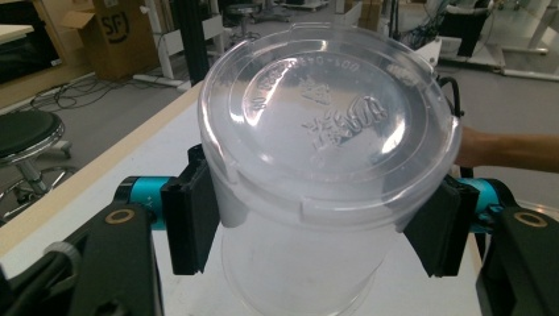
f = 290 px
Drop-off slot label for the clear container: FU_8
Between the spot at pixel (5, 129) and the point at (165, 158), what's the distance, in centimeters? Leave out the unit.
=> 87
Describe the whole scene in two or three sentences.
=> A gripper with two black jaws and blue-green parts is around a clear plastic container above a pale table. Behind it is a room with a grey floor, a round stool, a cardboard box and some loose cables. Part of a person's arm can be seen on the right.
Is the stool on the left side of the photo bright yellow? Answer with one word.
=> No
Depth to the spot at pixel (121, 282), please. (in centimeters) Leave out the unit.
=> 5
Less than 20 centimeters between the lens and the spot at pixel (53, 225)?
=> No
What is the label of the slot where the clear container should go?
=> Slot FU_8
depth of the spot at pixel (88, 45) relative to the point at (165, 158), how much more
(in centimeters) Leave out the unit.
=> 175
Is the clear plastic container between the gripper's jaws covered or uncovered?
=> The clear container is covered with a lid.
